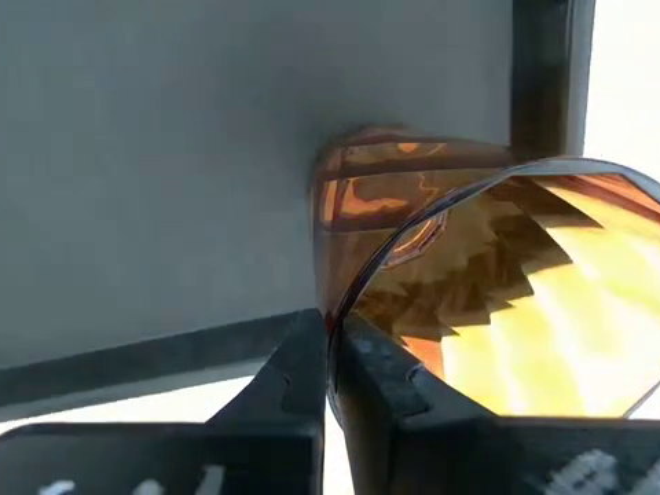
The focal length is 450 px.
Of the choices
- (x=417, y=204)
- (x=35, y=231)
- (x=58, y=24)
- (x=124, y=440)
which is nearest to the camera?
(x=124, y=440)

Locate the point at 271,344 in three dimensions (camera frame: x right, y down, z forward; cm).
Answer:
(-3.0, 4.9, 22.1)

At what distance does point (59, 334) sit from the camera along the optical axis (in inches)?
8.42

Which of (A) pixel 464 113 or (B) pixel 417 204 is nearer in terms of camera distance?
(B) pixel 417 204

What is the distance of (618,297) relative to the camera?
132mm

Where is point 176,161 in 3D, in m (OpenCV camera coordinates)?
(-0.067, -0.037, 0.187)

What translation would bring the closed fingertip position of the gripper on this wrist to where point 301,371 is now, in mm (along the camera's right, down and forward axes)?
(-5, 1, -38)

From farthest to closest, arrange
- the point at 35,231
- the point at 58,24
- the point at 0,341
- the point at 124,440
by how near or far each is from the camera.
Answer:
the point at 0,341 → the point at 35,231 → the point at 58,24 → the point at 124,440

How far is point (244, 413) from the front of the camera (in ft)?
0.19

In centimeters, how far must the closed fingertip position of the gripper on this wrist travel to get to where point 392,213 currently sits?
3.2

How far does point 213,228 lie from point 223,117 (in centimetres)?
5.0

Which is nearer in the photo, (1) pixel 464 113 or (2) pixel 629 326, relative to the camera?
(2) pixel 629 326

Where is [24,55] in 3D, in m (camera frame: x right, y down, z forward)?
(-0.119, -0.075, 0.162)

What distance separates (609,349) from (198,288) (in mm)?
165

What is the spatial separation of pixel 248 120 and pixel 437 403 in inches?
5.95

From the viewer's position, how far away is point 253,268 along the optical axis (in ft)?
0.69

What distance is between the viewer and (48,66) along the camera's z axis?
6.50 inches

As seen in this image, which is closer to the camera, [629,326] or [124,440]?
[124,440]

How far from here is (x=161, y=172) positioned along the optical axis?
0.19m

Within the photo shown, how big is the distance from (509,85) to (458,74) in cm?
2.3

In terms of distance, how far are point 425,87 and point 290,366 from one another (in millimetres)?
151

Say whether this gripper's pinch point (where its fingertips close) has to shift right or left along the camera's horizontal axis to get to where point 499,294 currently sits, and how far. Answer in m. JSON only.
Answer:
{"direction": "right", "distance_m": 0.051}

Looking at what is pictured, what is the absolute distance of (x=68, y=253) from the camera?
0.20 metres

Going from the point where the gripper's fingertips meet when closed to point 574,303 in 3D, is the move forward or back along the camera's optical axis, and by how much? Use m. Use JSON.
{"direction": "forward", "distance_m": 0.026}

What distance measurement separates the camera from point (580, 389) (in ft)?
0.42

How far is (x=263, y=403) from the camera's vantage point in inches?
2.43

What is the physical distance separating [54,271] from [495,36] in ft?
0.72
